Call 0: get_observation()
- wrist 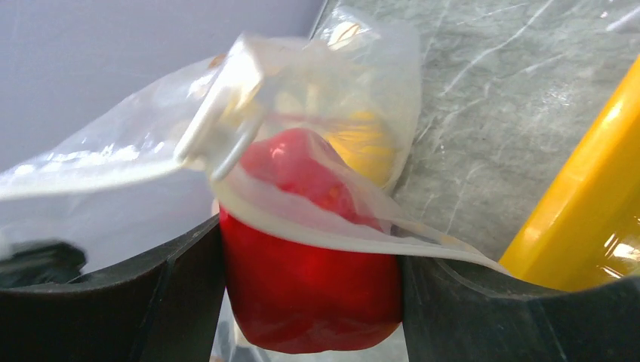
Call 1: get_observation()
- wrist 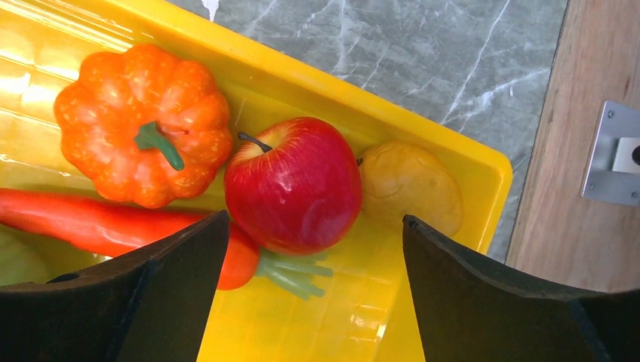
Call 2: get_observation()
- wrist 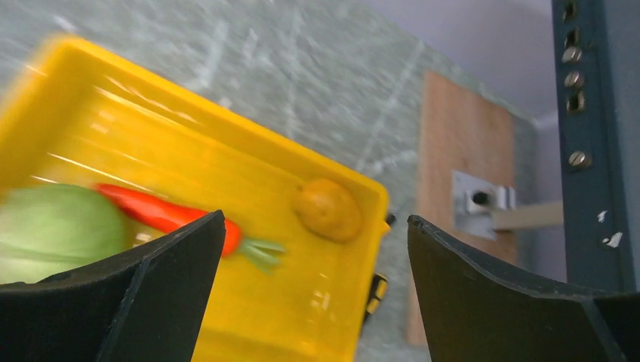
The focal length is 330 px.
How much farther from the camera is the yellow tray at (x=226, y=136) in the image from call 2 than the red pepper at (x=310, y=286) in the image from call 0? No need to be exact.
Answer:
26 cm.
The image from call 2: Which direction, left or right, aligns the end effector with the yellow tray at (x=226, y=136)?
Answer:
Left.
